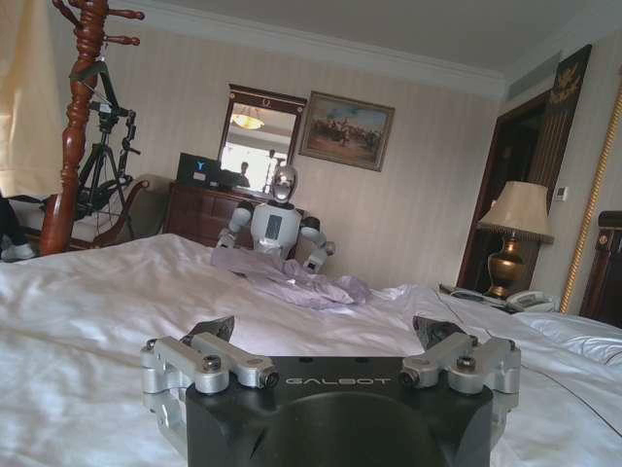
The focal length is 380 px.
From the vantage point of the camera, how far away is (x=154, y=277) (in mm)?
1037

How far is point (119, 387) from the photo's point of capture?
0.49 meters

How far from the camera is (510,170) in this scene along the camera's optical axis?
135.85 inches

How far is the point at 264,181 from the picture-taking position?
144.39 inches

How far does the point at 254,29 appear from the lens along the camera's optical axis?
3.60 meters

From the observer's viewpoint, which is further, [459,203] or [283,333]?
[459,203]

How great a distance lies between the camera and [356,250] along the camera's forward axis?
145.83 inches

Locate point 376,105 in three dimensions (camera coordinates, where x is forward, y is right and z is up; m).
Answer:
(3.590, 0.662, 1.234)

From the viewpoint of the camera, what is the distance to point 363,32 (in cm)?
331.5

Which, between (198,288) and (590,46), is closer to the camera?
(198,288)

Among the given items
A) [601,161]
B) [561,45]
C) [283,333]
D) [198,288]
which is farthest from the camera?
[561,45]

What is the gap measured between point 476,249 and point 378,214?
3.147ft

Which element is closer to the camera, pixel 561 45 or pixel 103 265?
pixel 103 265

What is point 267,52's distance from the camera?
3610 mm

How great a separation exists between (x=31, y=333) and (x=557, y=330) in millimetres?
1665

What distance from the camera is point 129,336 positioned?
64.7cm

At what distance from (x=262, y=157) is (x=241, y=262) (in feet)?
8.01

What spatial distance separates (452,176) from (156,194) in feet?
8.74

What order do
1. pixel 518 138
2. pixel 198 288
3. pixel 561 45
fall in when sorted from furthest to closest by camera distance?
pixel 518 138 > pixel 561 45 > pixel 198 288

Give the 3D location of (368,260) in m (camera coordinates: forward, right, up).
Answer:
(3.704, 0.605, -0.235)

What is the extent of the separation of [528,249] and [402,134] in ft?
5.46

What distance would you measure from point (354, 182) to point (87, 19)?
8.719ft

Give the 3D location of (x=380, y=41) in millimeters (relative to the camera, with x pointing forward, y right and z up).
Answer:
(3390, 663, 1745)
